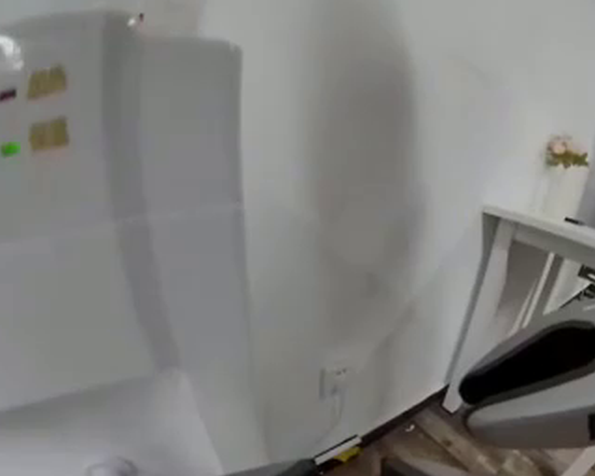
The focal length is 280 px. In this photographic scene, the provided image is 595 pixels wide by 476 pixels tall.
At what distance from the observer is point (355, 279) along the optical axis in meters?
0.522

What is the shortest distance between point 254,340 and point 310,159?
0.294 meters

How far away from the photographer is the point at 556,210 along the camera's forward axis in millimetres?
808

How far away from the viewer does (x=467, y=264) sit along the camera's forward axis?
27.57 inches

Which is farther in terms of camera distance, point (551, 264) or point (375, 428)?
point (551, 264)

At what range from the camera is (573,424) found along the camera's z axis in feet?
0.203

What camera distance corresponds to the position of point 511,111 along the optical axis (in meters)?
0.637

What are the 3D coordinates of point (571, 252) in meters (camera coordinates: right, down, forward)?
(0.643, -0.012, 0.489)

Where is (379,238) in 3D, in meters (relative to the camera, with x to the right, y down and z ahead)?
(0.154, -0.004, 0.528)

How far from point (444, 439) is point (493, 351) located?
860 mm

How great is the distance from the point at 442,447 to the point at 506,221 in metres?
0.742

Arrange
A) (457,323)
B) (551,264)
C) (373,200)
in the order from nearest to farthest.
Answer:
(373,200) < (457,323) < (551,264)

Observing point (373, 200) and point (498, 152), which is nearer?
point (373, 200)

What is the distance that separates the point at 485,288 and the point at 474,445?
0.549 metres

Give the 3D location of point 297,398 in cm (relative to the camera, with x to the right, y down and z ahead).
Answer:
(-1.0, 32.6, 51.6)

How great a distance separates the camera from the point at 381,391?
66.1cm

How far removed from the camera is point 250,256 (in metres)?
0.411

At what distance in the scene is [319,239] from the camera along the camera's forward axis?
0.464m

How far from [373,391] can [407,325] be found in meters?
0.203

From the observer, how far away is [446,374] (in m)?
0.835

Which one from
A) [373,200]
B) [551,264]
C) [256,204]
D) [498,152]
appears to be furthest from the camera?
[551,264]

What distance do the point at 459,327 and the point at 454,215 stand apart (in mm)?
411

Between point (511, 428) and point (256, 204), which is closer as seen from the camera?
point (511, 428)
